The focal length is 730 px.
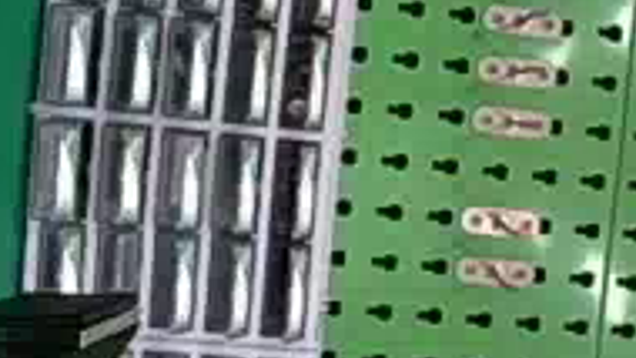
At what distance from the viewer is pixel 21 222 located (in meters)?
0.58

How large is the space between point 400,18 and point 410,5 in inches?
0.81

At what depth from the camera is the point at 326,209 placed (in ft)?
1.86

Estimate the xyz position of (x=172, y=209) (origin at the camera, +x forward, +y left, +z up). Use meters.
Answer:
(0.572, 0.105, -0.022)

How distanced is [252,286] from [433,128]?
0.808 ft

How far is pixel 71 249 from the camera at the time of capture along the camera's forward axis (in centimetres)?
57.7

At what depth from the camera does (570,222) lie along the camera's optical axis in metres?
0.70

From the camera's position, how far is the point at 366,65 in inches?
27.58

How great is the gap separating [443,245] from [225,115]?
0.27 metres

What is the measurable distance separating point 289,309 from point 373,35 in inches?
11.01

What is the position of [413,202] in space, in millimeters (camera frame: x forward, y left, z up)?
(710, -95, -23)

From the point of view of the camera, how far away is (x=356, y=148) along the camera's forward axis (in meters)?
0.71

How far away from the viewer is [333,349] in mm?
737

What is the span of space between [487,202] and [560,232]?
0.08m

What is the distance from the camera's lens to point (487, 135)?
696mm

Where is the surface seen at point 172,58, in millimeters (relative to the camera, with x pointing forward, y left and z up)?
(562, 105, 91)

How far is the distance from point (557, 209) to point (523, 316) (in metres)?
0.11

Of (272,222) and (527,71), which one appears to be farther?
(527,71)

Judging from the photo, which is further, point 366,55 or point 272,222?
point 366,55

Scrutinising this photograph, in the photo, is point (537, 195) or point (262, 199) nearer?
point (262, 199)

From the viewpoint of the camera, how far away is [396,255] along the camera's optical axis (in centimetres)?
71.8
